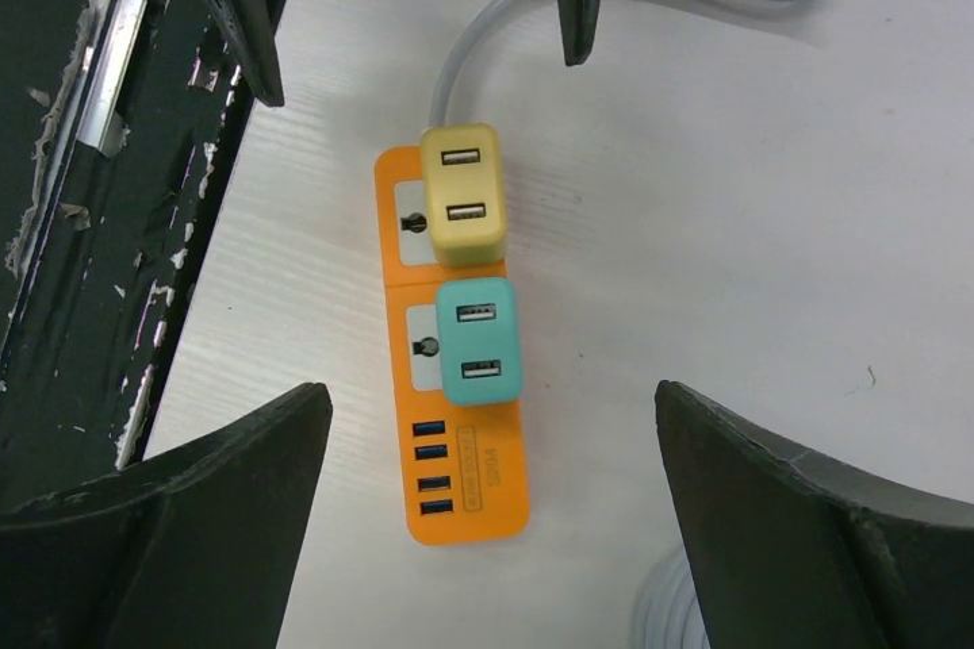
From the wrist camera view, how far is the orange power strip from the fingertips? Reply in plain English.
From the fingertips, the distance to the orange power strip comes to 9.6 centimetres.
How far left or right of the fingertips is the yellow plug at pixel (x=460, y=149)? Reply in plain English.
The sideways correction needed to align the end effector with the yellow plug at pixel (x=460, y=149) is 0.9 centimetres to the left.
How much approach distance remains between the fingertips and the yellow plug at pixel (x=460, y=149)? Reply in plain English.
Looking down the gripper's axis, the fingertips are behind the yellow plug at pixel (x=460, y=149) by 8.0 centimetres.
